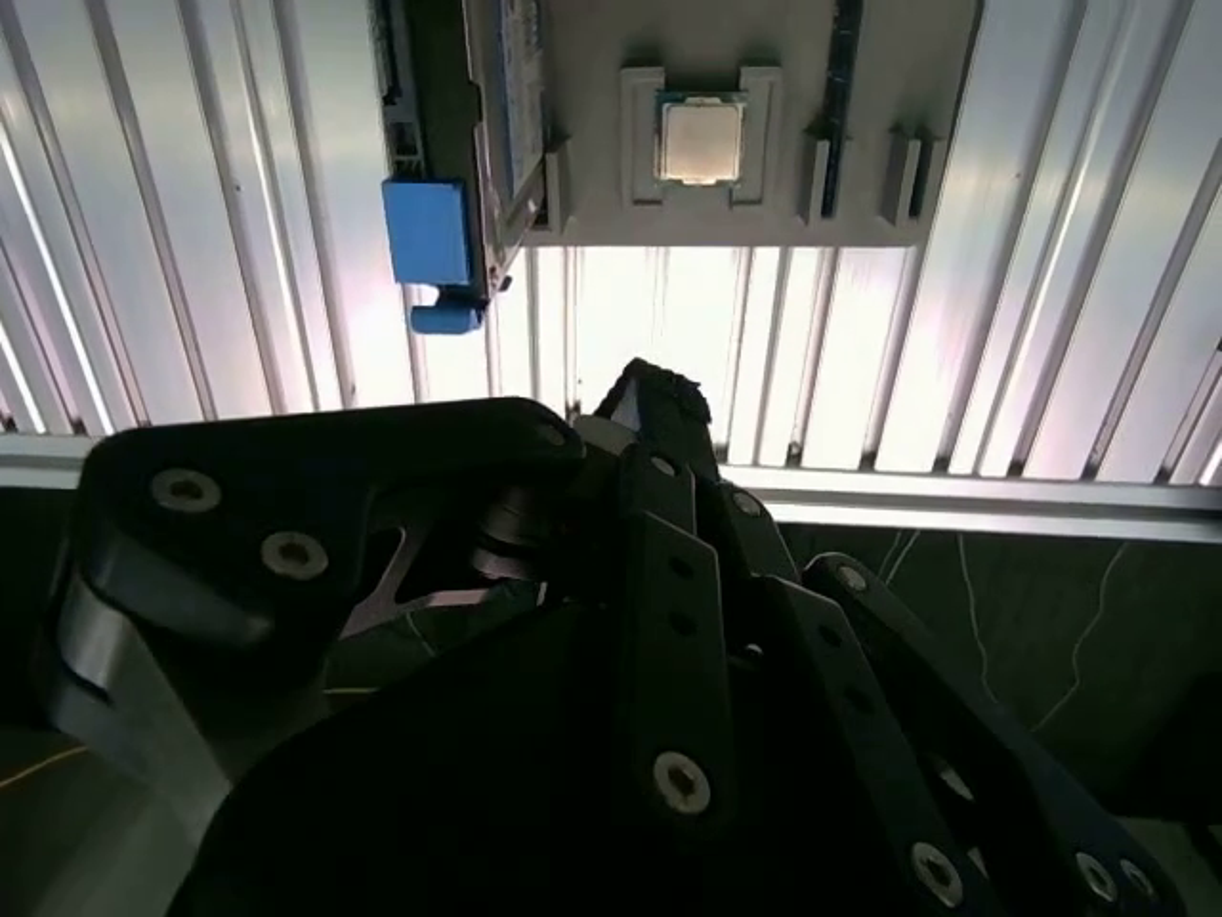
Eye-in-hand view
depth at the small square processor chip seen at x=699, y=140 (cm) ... 31
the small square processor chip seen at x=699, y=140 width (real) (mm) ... 33
